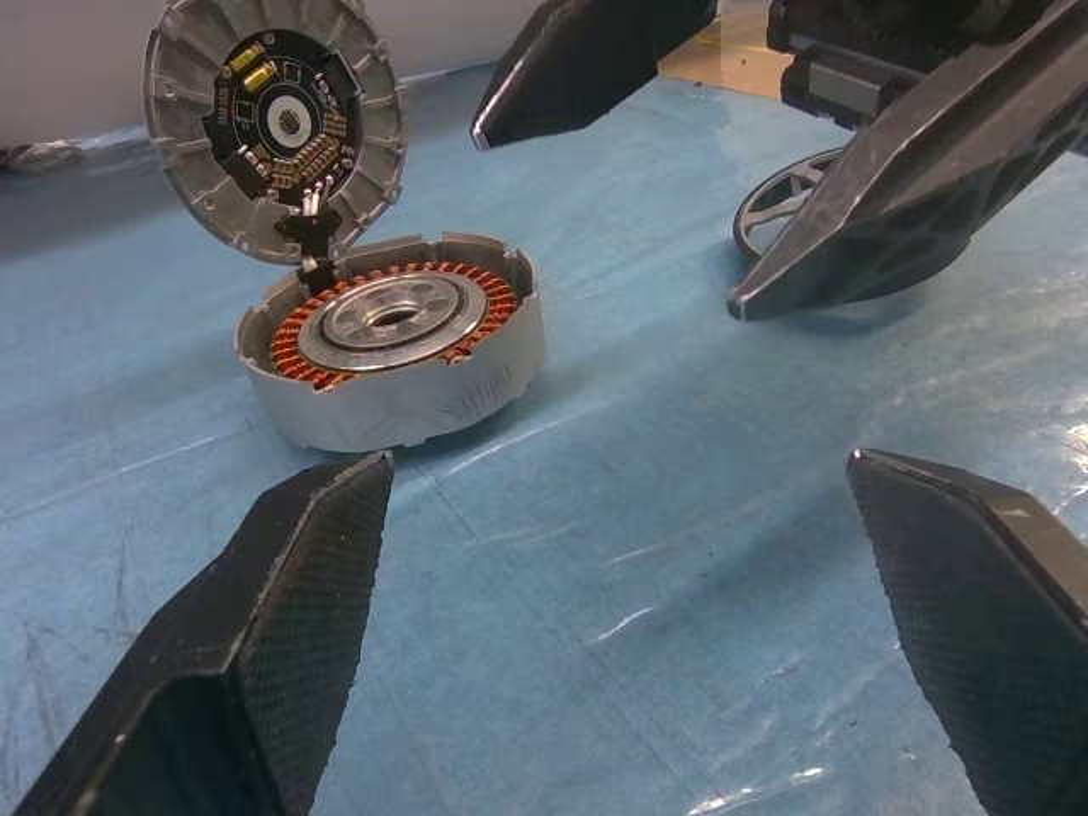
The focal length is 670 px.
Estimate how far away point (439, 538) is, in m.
0.163
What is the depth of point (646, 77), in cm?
15.4
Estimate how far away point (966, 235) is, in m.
0.107
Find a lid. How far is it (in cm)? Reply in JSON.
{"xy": [269, 94], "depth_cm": 21.2}
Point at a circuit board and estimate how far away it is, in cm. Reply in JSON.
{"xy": [281, 128], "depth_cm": 21.8}
